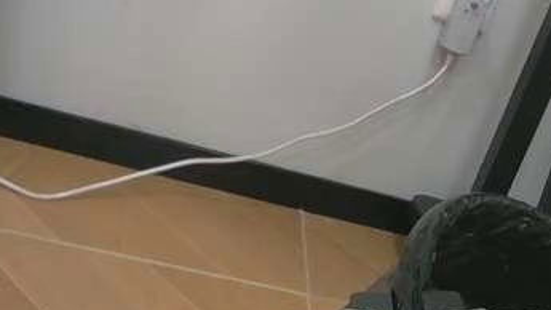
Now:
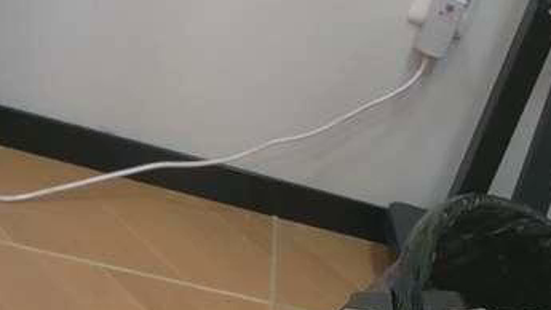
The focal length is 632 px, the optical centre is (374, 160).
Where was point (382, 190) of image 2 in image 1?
[407, 184]
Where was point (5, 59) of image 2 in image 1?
[39, 60]
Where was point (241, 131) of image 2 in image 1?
[270, 128]
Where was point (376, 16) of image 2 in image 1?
[401, 15]
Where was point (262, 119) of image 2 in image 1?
[290, 115]
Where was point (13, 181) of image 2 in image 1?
[51, 179]
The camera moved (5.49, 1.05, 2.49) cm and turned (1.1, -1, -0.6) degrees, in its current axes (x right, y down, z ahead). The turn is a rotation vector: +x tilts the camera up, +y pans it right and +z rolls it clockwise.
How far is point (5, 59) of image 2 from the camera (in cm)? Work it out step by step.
Match in image 1: (39, 60)
Lens distortion: small
Corrected for the turn = (39, 60) rotated by (-1.1, 1, 0.6) degrees = (55, 70)
Disparity in x = 55 - 5 = 50 px
Pixels from centre = 55 - 374 = -319 px
Depth = (focal length · move right - pixels from centre · move ahead) / disparity = (632 · 5.49 - (-319) · 2.49) / 50 = (3469.68 - (-794.31)) / 50 = 4263.99 / 50 = 85.3 cm
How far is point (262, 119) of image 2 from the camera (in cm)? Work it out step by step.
Match in image 1: (290, 115)
Lens distortion: small
Corrected for the turn = (290, 115) rotated by (-1.1, 1, 0.6) degrees = (302, 126)
Disparity in x = 302 - 262 = 40 px
Pixels from centre = 302 - 374 = -72 px
Depth = (focal length · move right - pixels from centre · move ahead) / disparity = (632 · 5.49 - (-72) · 2.49) / 40 = (3469.68 - (-179.28)) / 40 = 3648.96 / 40 = 91.2 cm
